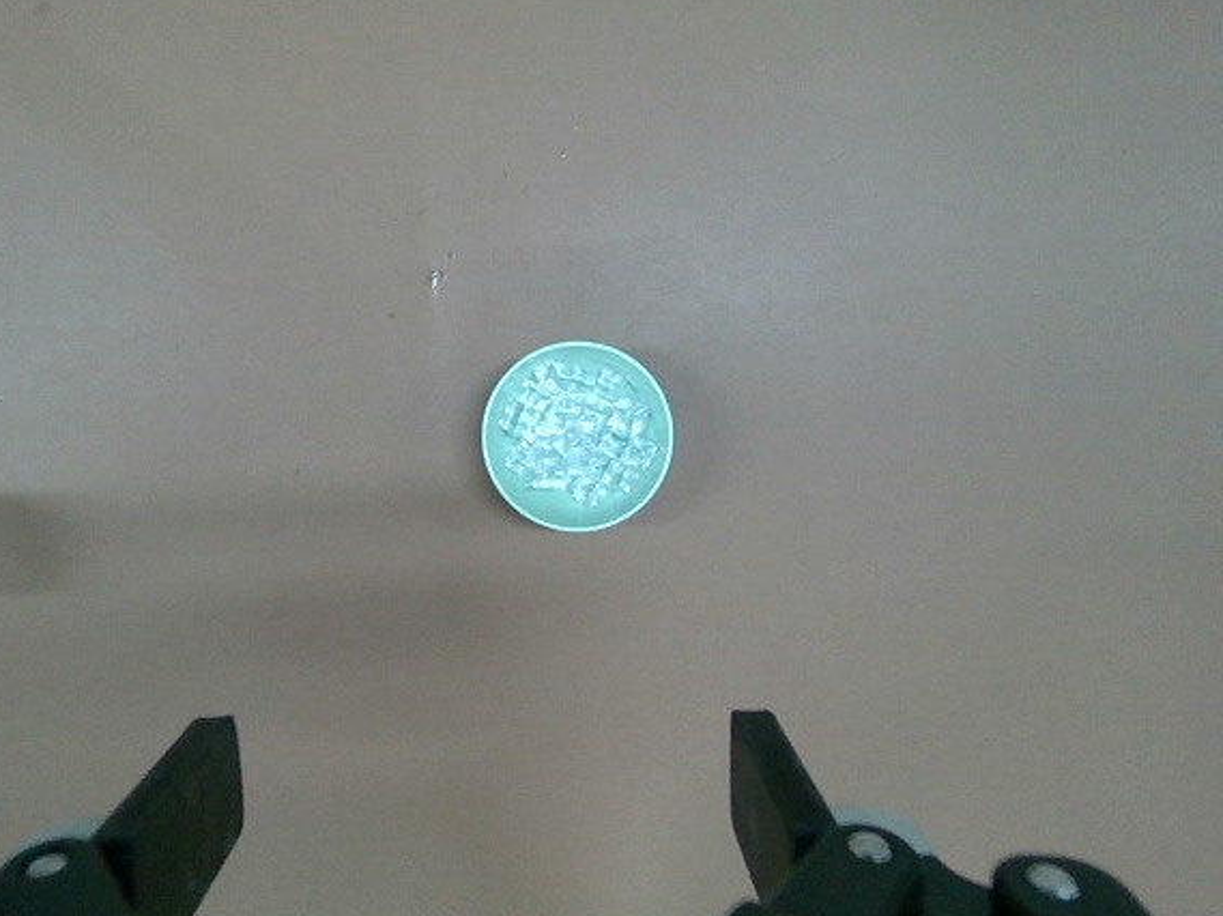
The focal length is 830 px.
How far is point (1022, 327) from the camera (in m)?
0.62
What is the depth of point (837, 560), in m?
0.64
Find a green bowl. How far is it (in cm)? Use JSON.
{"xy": [551, 508], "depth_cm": 61.3}
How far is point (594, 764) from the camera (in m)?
0.66
